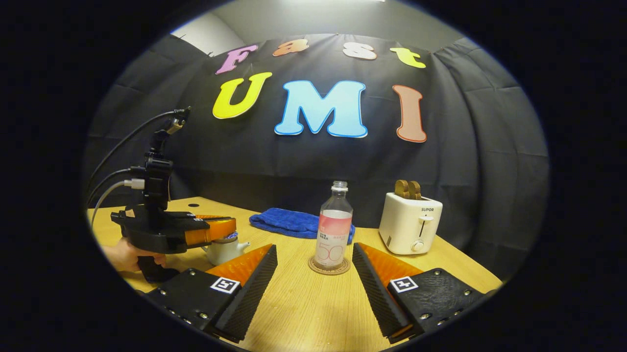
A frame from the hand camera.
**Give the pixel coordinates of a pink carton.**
No pink carton in view

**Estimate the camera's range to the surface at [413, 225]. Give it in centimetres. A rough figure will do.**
30

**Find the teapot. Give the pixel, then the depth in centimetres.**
[224, 249], 22 cm

